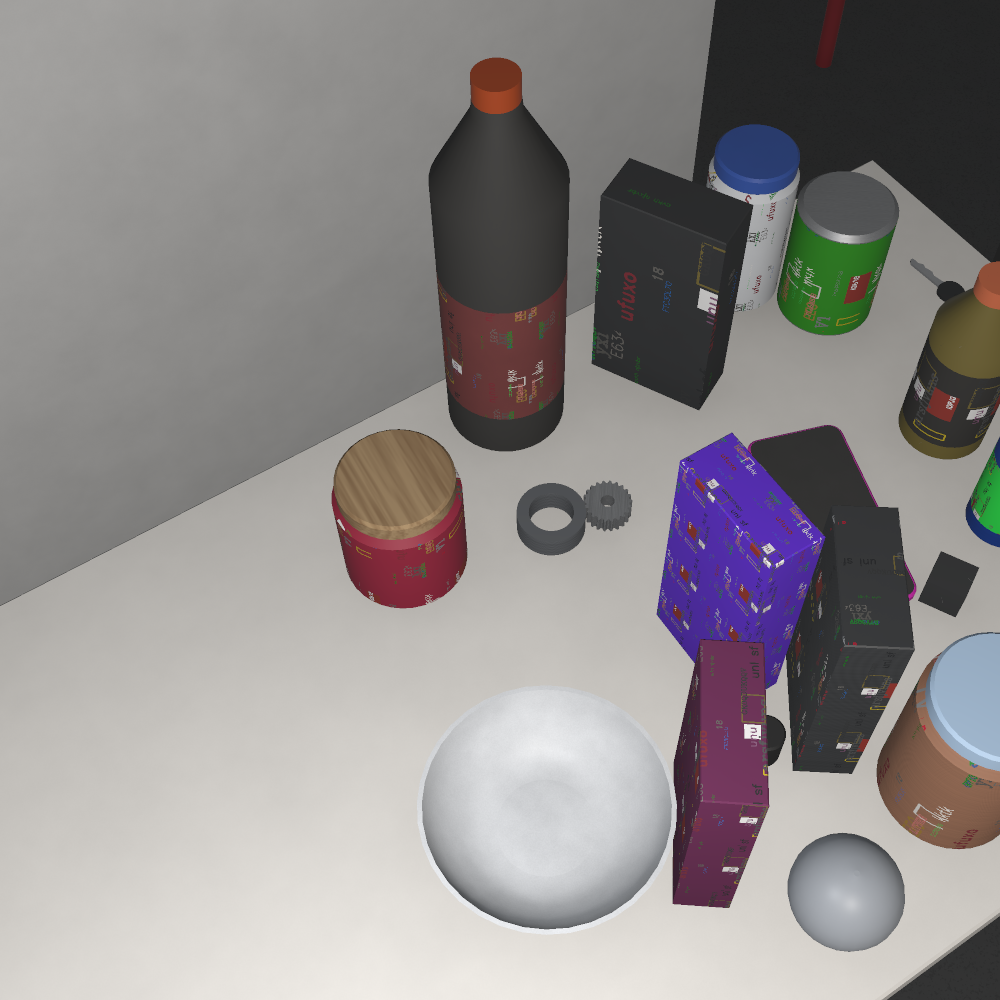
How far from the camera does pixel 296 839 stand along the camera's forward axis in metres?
0.85

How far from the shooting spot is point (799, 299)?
1.05m

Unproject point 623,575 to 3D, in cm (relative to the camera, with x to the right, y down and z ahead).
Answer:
(8.7, 5.3, 95.4)

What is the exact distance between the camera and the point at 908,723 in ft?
2.58

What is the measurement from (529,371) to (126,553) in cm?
31.6

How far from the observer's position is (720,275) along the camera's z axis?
2.976 feet

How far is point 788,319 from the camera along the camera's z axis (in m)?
1.07

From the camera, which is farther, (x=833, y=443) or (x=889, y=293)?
(x=889, y=293)

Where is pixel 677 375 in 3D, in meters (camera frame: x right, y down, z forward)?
(0.132, -0.093, 1.012)

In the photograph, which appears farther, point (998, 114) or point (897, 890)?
point (998, 114)

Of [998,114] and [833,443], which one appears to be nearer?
[833,443]

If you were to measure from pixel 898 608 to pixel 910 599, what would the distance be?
8.18 inches

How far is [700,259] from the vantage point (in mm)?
906

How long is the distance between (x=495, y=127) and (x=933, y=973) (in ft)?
3.81

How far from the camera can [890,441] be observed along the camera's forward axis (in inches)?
39.85

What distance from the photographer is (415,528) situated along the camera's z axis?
0.86 metres

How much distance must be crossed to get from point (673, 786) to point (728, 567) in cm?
14.0

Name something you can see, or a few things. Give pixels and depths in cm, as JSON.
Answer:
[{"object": "bowl", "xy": [546, 809], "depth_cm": 85.7}, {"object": "bottle", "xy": [501, 265], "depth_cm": 84.8}]
